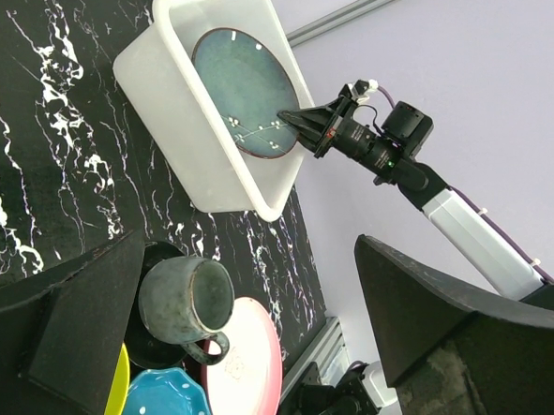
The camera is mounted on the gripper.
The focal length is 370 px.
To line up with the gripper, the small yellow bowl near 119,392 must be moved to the right in this image.
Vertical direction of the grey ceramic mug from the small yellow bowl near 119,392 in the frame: up
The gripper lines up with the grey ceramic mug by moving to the left.
